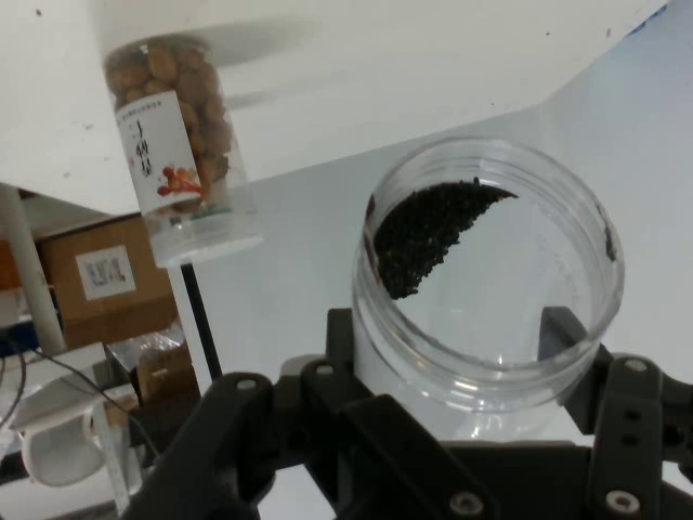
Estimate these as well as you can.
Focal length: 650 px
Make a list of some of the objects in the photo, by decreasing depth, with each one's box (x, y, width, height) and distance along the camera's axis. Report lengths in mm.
brown cardboard box: [136, 344, 62, 61]; 1909 mm
clear plastic bag: [107, 320, 78, 52]; 1472 mm
brown cardboard box: [39, 217, 137, 131]; 1375 mm
plastic jar of nuts: [105, 36, 156, 232]; 358 mm

